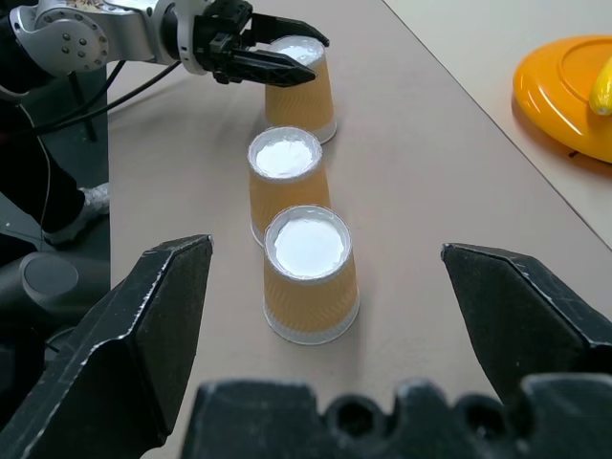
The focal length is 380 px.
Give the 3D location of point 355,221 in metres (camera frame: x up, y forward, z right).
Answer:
(0.006, 0.329, 0.048)

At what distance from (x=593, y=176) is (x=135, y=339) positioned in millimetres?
419

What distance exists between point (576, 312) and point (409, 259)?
0.246 metres

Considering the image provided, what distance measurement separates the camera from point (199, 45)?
0.316 metres

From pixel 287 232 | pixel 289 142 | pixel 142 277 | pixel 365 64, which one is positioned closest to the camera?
pixel 142 277

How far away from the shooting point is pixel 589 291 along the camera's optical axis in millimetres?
282

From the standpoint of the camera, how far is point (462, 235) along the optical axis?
1.037ft

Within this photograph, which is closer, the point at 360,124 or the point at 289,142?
the point at 289,142

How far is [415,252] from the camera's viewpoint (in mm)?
308

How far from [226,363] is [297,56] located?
0.256 m

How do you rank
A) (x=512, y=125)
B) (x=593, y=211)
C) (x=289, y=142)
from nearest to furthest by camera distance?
(x=289, y=142), (x=593, y=211), (x=512, y=125)

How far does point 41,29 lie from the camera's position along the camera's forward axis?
0.303 m

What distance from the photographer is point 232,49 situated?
308mm

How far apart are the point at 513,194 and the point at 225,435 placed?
0.361 meters

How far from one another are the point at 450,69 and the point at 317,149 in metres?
0.287

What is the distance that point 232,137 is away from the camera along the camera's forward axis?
39.5 centimetres

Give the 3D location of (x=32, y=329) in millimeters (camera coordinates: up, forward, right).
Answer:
(-109, 398, -286)

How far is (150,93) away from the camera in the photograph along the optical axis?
440 millimetres

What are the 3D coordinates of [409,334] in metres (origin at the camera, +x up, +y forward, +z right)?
(-0.076, 0.270, 0.079)

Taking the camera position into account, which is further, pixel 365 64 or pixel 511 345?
pixel 365 64

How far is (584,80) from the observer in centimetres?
35.7

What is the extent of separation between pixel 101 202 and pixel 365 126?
1141 millimetres

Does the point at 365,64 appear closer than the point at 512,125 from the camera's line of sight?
No
